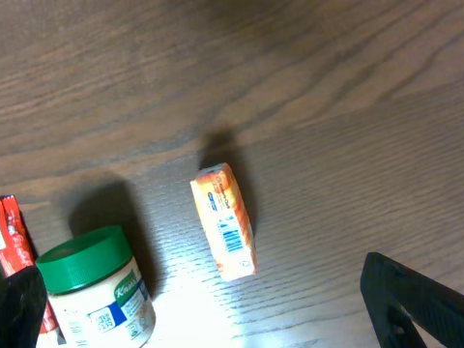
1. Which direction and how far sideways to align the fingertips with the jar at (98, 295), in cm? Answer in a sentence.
It comes to 6.5 centimeters to the left.
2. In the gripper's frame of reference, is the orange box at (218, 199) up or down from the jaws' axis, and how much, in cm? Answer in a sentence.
Move 3.0 centimeters down.
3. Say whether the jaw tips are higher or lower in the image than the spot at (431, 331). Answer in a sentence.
In the image, the jaw tips appear higher than the spot at (431, 331).
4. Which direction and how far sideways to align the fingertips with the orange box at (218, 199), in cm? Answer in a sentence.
It comes to 1.5 centimeters to the right.
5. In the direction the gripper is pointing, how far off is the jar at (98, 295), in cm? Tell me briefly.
8.4 centimeters.
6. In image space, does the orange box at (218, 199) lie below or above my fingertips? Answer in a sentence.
The orange box at (218, 199) appears above the fingertips in the image.
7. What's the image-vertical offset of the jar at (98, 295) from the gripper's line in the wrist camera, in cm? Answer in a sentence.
The jar at (98, 295) is 9.0 centimeters down.
